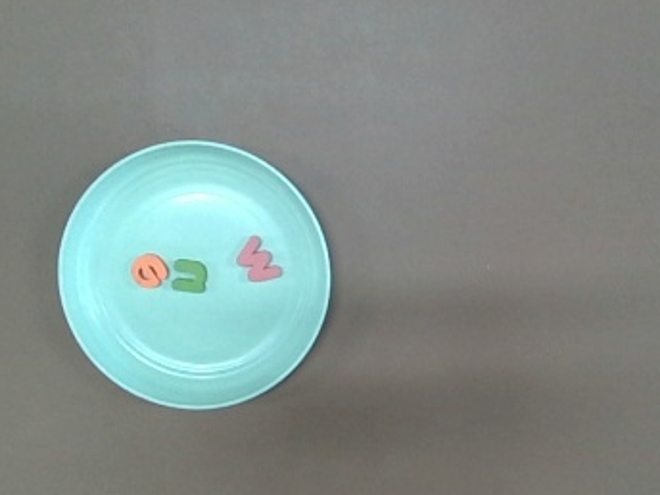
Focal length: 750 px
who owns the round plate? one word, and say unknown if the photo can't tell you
unknown
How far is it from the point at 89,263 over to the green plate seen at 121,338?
6.1cm
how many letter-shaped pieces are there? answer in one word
three
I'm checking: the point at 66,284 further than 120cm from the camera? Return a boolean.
false
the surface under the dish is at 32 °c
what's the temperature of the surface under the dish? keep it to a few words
32 °c
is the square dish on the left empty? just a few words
it's round, and not empty
